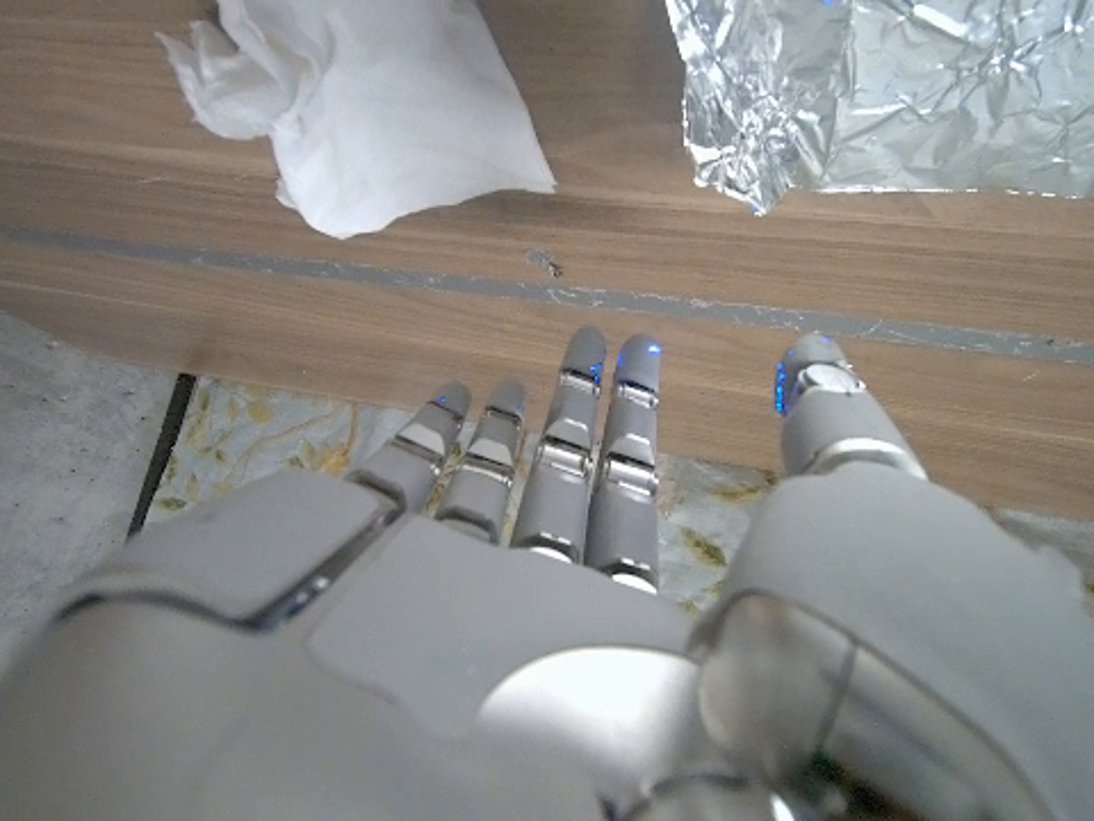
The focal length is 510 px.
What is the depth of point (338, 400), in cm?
58.9
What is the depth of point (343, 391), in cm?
56.1
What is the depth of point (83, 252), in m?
0.380
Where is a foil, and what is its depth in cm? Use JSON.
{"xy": [1070, 99], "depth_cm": 15.4}
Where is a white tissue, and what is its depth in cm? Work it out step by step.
Location: (372, 80)
Endpoints: (215, 134), (506, 69)
Apparent span = sqrt((506 - 215)**2 + (134 - 69)**2) = 298 px
Real span ~ 10.3 cm
Distance = focal length * real span / apparent span = 510 * 10.3 / 298 = 17.6 cm
